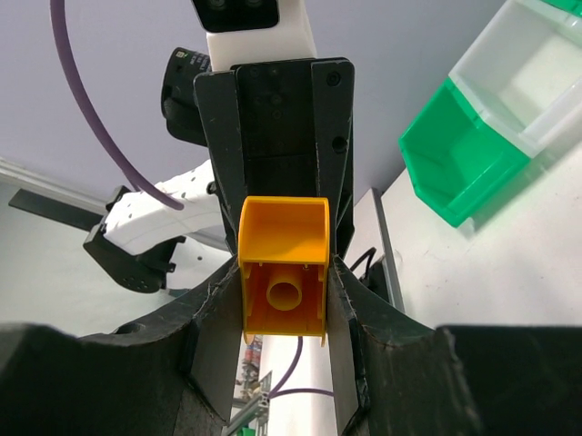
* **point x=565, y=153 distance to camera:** 38.2 centimeters.
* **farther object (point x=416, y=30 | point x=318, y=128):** Point x=416, y=30.
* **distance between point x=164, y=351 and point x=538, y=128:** 43.8 centimeters.
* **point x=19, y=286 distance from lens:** 229.7 centimeters.
